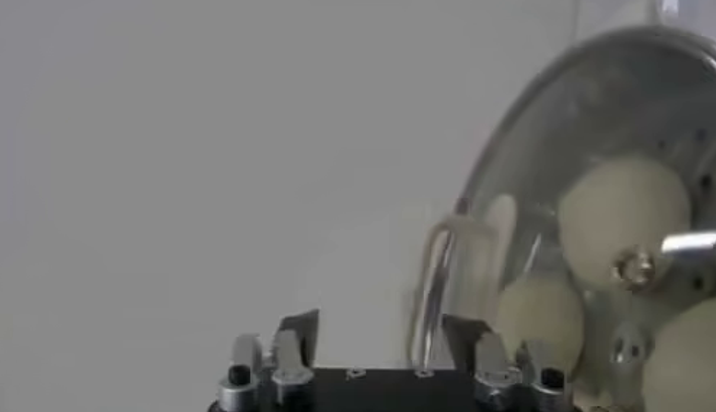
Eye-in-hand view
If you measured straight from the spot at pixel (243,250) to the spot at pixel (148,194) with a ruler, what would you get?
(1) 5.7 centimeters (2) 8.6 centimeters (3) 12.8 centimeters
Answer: (3)
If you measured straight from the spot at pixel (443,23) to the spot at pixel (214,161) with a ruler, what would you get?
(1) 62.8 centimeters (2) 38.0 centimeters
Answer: (2)
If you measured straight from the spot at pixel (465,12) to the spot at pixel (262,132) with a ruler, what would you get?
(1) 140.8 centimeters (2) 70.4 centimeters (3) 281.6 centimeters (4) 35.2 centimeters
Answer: (4)
